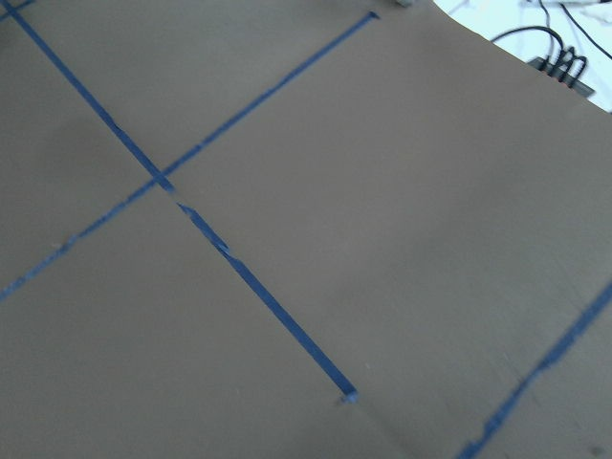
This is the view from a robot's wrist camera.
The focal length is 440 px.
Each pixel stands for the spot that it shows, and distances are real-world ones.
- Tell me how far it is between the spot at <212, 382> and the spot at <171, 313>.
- ~78 millimetres
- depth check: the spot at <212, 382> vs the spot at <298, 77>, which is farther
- the spot at <298, 77>
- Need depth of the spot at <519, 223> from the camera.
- ~430 millimetres
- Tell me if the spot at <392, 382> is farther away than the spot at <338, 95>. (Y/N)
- N
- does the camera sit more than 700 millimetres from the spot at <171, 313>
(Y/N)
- N
